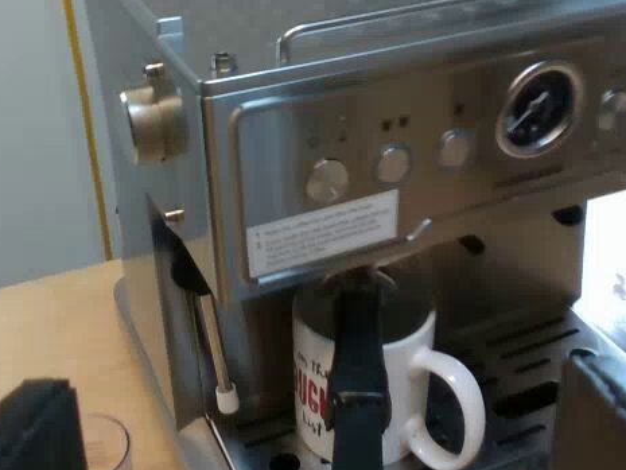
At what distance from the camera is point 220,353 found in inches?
18.41

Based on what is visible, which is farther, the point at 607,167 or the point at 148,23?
the point at 607,167

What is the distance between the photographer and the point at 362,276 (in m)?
0.400

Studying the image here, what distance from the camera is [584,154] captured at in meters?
0.389

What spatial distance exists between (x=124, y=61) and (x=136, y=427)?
292 mm

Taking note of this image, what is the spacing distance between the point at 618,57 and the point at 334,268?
0.512 feet

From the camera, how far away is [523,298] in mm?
597

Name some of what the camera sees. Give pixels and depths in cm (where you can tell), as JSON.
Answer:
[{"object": "measuring glass", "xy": [107, 467]}, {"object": "mug", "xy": [407, 366], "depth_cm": 44.3}, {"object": "espresso machine", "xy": [389, 77], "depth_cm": 31.8}, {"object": "drip tray", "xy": [512, 366], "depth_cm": 55.7}]

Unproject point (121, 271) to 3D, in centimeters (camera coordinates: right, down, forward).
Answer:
(-17.5, 3.3, 74.4)

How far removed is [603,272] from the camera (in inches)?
29.27

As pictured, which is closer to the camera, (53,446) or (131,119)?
(53,446)

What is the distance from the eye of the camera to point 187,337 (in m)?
0.485

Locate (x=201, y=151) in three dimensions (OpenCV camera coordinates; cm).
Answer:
(-4.3, -3.2, 31.1)

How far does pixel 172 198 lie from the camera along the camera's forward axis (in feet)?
1.251

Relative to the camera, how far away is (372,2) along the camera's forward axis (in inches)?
14.17

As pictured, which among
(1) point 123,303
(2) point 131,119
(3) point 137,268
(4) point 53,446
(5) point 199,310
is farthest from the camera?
(1) point 123,303

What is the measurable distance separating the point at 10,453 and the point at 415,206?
28.0 cm

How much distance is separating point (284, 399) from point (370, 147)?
0.797ft
